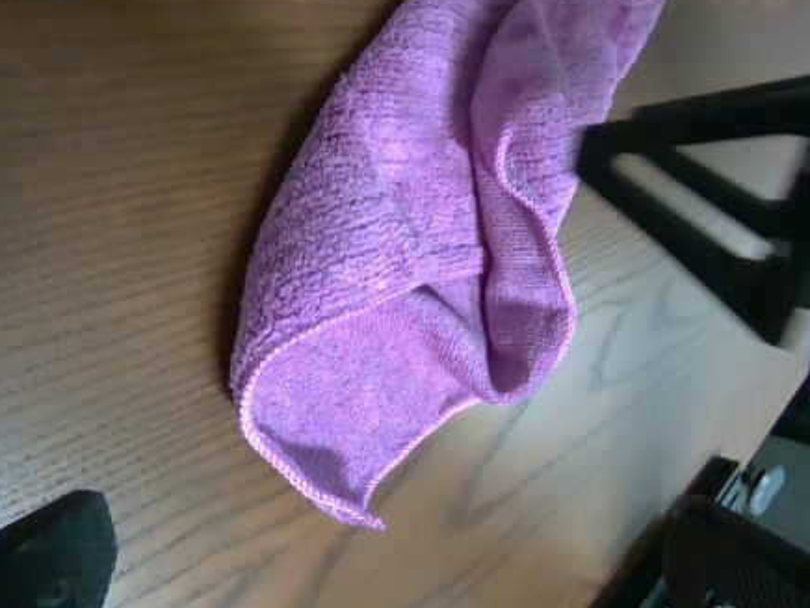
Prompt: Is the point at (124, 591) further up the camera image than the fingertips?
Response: No.

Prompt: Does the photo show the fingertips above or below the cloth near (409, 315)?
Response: In the photo, the fingertips are below the cloth near (409, 315).

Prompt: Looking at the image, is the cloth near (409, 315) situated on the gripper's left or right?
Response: Hmm, right.

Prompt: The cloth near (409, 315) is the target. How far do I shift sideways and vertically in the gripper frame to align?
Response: You'd move 10 mm right and 30 mm down.

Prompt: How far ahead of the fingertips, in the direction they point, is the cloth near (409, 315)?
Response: Approximately 133 mm.

